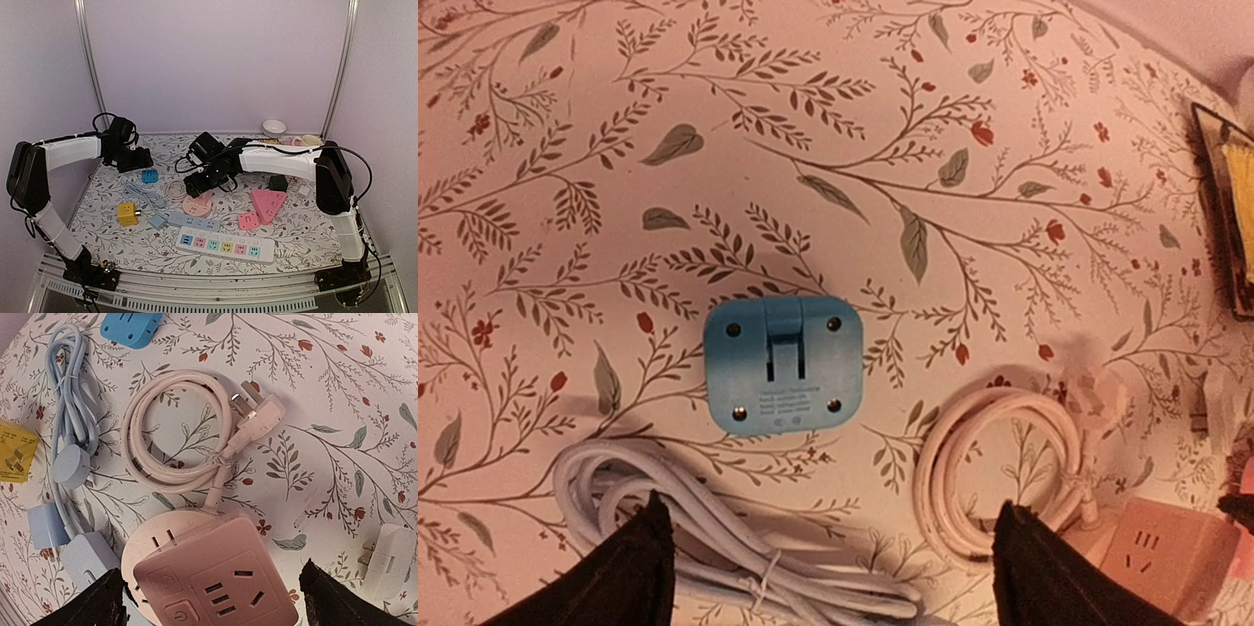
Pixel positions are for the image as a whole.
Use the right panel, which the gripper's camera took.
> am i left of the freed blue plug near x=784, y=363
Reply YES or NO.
NO.
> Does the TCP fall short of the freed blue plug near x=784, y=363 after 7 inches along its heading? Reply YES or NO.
NO.
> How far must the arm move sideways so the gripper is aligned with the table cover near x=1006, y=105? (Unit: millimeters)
right 110
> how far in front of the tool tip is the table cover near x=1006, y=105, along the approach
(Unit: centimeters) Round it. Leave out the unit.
22
